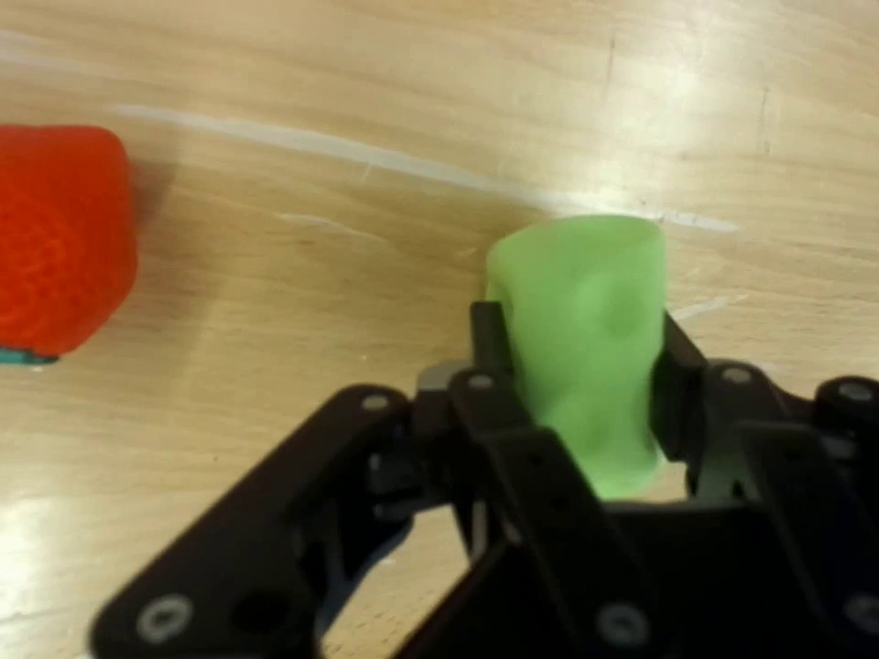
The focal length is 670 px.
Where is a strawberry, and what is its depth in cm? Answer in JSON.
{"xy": [21, 230], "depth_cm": 11.7}
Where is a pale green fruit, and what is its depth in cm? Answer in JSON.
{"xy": [586, 285], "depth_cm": 14.1}
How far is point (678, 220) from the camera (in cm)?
20.3
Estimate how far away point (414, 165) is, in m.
0.174
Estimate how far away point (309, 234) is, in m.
0.171
